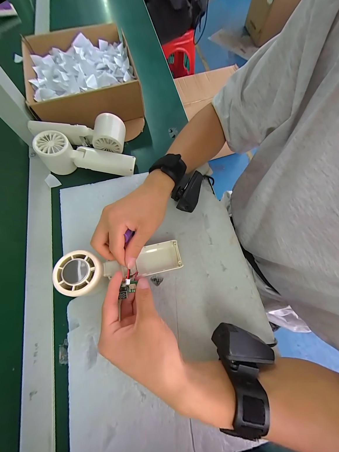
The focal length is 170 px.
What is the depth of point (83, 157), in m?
0.292
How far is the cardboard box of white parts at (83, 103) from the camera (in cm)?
37.5
